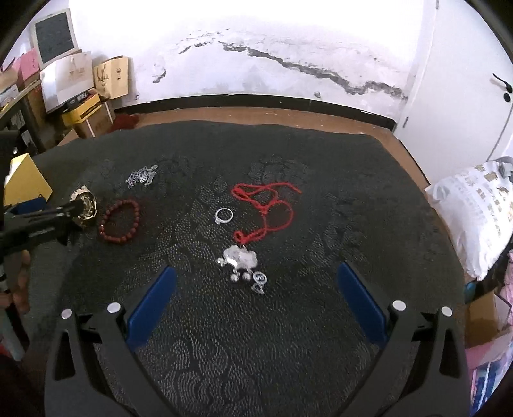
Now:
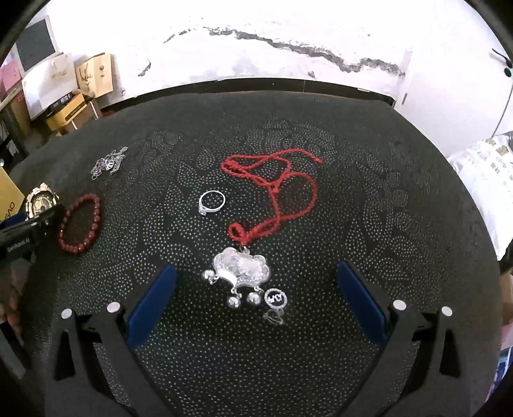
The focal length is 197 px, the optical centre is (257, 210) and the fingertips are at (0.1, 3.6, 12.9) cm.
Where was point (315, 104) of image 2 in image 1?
[306, 141]
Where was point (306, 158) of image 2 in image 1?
[290, 189]
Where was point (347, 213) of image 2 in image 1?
[313, 229]
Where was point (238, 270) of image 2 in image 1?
[238, 259]
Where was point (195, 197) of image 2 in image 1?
[212, 211]
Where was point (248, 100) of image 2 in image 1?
[252, 134]
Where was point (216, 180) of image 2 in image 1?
[227, 201]
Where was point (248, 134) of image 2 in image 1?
[251, 167]
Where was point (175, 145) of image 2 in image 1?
[196, 169]
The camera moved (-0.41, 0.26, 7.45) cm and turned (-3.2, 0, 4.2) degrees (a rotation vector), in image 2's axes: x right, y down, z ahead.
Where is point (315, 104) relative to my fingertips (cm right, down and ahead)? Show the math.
Match in image 1: (306, 141)
Lens distortion: too large to triangulate
Depth ≈ 23.3 cm
Right of the camera ≈ 7.9 cm
Down from the camera ≈ -14.5 cm
Offset = (right, down, depth) − fingertips = (7.9, -14.5, 23.3) − (0.1, 3.6, 12.9) = (7.8, -18.1, 10.4) cm
If I closed now, would that point be between the fingertips? no
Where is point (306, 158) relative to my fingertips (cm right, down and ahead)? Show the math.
Match in image 1: (290, 189)
Lens distortion: small
Corrected for the turn = (290, 189) rotated by (3.2, 0, -4.2) degrees = (288, 175)
Shift in x = 288 − 306 = -18 px
Pixels from centre = 288 − 257 = 31 px
Depth = (focal length × move right − pixels from centre × move ahead) / shift = (197 × (-0.41) − 31 × 7.45) / (-18) = (-80.77 − 230.95) / (-18) = -311.72 / (-18) = 17.3 cm
Right of the camera ≈ 4.5 cm
Down from the camera ≈ -4.7 cm
Offset = (right, down, depth) − fingertips = (4.5, -4.7, 17.3) − (0.1, 3.6, 12.9) = (4.4, -8.3, 4.4) cm
If I closed now, would that point be between the fingertips? no
